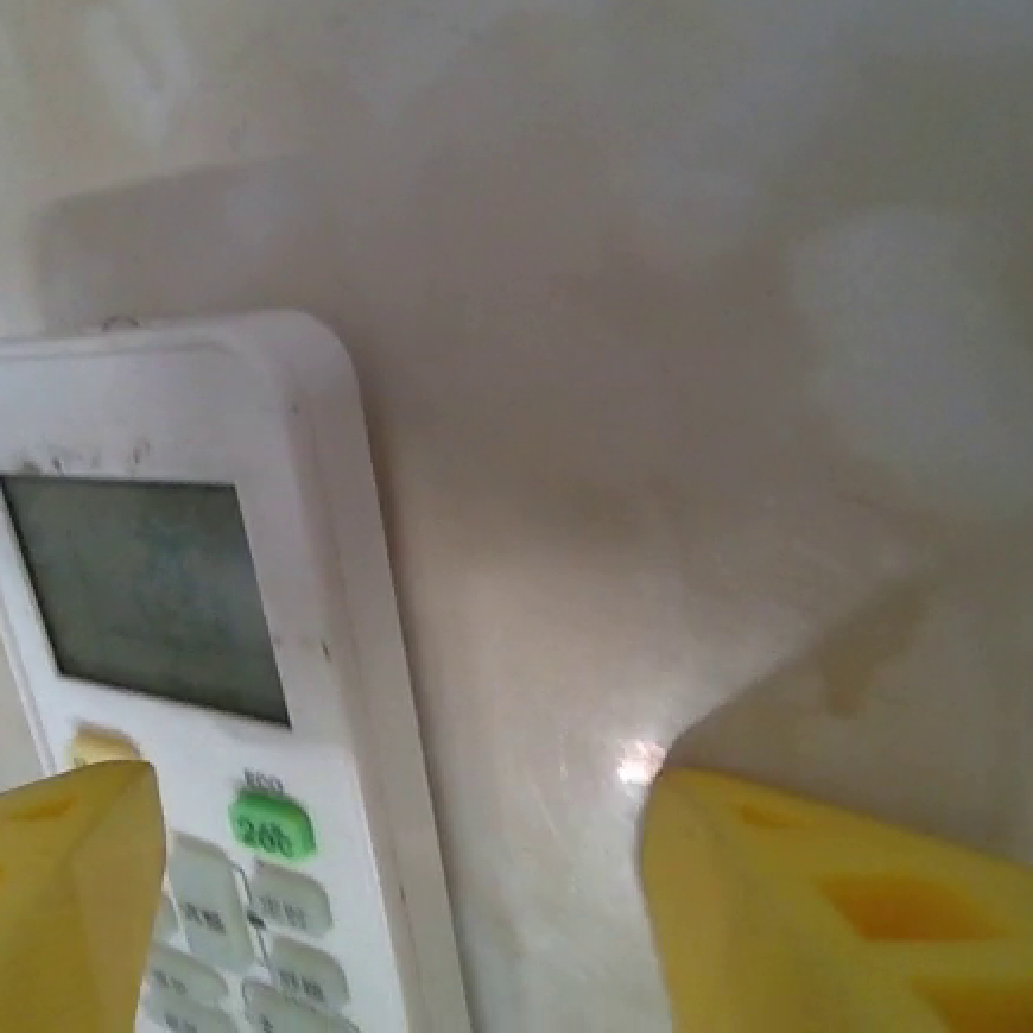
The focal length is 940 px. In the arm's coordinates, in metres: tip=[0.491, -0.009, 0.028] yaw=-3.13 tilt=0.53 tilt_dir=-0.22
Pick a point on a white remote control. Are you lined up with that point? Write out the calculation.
White remote control: at (167, 582)
Where the gripper would land: (414, 803)
Offset right in the image ≈ -0.028 m
Offset up in the image ≈ 0.019 m
Image right, in the arm's axes = (cos(yaw), sin(yaw)) = (cos(-3.13), sin(-3.13)) = (-1.000, -0.012)
Image up, in the arm's axes = (-sin(yaw), cos(yaw)) = (0.012, -1.000)
Move = offset right × image right + offset up × image up = -0.028 × (-1.000, -0.012) + 0.019 × (0.012, -1.000) = (0.028, -0.019) m
Target = tip + move = (0.491, -0.009) + (0.028, -0.019) = (0.519, -0.028) m
Length of the move = √(0.028² + (-0.019)²) = 0.034 m
Lined up (within 0.02 m)? 0.034 ≥ 0.02, so no
